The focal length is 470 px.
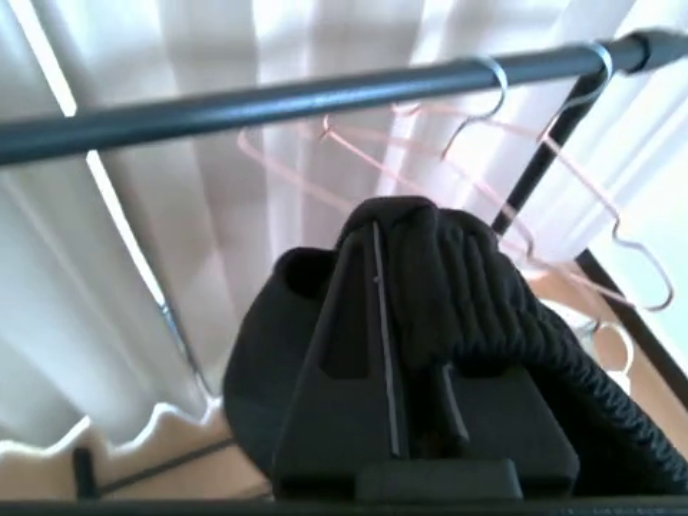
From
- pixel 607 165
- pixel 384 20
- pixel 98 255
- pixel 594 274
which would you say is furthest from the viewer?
pixel 594 274

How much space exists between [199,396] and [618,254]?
57.62 inches

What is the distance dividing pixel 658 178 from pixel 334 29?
1298 millimetres

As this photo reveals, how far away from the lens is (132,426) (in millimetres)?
1291

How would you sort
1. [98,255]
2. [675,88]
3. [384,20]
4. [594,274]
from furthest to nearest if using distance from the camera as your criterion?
[594,274] → [675,88] → [98,255] → [384,20]

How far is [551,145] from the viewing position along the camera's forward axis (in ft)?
1.48

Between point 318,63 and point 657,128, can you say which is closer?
point 318,63

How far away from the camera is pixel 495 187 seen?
1092 millimetres

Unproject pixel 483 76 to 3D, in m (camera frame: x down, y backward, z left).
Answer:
(-0.123, -0.316, -0.095)

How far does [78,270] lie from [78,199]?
7.84 inches

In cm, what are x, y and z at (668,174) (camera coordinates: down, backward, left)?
(-25.6, -139.4, -99.0)

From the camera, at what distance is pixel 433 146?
2.841 feet

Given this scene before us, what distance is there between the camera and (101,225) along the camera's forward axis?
0.69m

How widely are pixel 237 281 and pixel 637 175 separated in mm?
1191

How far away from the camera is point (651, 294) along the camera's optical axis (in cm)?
156.0

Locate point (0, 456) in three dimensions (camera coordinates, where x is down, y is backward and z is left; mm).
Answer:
(517, -1249, 892)

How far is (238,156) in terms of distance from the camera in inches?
28.22

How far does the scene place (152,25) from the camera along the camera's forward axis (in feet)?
1.66

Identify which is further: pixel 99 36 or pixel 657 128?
pixel 657 128

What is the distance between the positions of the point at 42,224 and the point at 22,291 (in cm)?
14.5

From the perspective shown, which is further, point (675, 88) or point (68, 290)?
point (675, 88)

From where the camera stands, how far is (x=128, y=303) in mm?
886

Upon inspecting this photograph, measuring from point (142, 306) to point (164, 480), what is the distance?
2.062 ft
